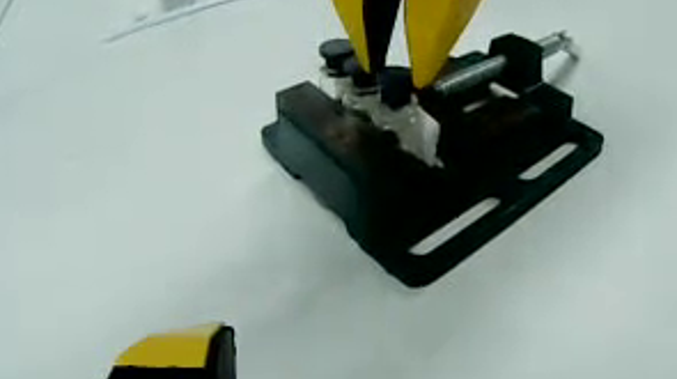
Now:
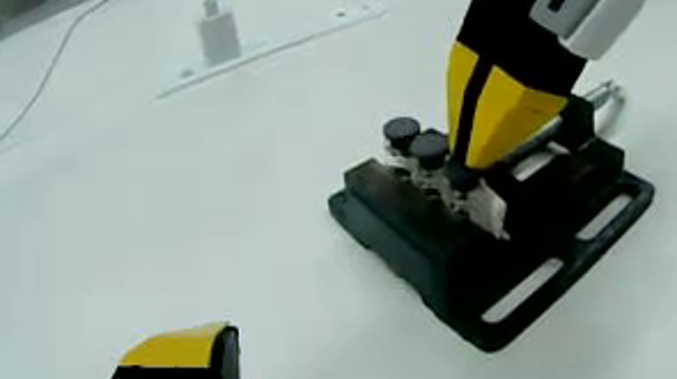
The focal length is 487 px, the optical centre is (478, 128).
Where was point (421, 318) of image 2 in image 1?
[347, 250]
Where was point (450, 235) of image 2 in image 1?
[376, 156]
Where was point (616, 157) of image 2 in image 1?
[564, 103]
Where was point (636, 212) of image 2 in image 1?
[583, 159]
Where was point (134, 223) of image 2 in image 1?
[69, 154]
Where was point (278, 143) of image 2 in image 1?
[221, 82]
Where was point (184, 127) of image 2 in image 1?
[131, 67]
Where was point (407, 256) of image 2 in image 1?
[334, 180]
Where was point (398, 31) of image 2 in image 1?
out of view
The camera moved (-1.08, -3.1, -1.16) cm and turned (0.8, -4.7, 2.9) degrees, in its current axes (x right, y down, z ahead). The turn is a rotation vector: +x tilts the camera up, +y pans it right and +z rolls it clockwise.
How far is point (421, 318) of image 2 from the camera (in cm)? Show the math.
Match in image 1: (347, 250)
Lens distortion: too large to triangulate
Estimated depth ≈ 21.7 cm
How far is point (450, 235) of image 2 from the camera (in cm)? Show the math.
Match in image 1: (376, 156)
Lens distortion: small
Corrected for the turn = (376, 156) rotated by (-0.8, 4.7, -2.9) degrees = (419, 166)
Shift in y = 166 - 235 = -69 px
Pixels from centre = 166 - 128 = 38 px
Depth = (focal length * move down - pixels from centre * move ahead) / shift = (487 * (-3.1) - 38 * (-1.16)) / (-69) = (-1509.7 - (-44.08)) / (-69) = -1465.62 / (-69) = 21.2 cm
